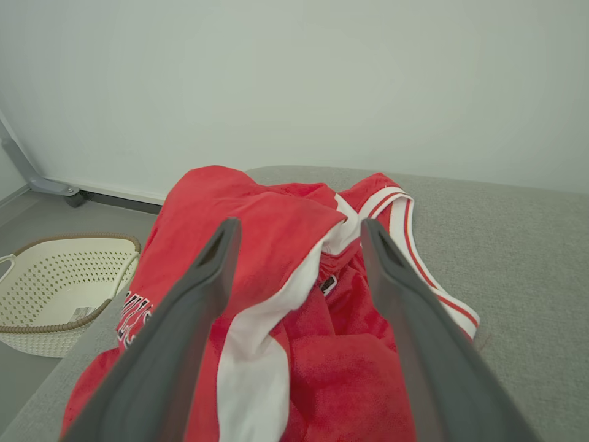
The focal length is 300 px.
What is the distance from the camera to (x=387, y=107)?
0.409m

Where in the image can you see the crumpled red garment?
(327,368)

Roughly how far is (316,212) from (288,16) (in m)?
0.326

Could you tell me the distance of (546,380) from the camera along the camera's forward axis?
170 millimetres

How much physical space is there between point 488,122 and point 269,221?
0.388 metres

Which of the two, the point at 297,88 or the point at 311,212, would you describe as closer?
the point at 311,212

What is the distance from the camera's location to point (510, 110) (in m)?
0.382

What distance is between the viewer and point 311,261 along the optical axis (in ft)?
0.472

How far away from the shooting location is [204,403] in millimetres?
126

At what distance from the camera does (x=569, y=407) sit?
158mm

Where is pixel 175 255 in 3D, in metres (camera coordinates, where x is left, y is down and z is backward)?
(0.068, 0.020, -0.169)

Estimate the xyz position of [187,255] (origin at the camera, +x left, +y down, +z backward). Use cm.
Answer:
(6.0, 1.9, -16.8)

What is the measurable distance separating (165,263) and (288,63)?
1.151 ft

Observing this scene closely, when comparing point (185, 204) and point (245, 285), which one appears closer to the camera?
point (245, 285)

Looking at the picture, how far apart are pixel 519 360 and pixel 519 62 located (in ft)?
1.155

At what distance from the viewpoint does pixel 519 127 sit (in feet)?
1.289

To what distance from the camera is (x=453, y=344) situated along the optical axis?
0.066 meters

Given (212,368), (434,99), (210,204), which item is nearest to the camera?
(212,368)
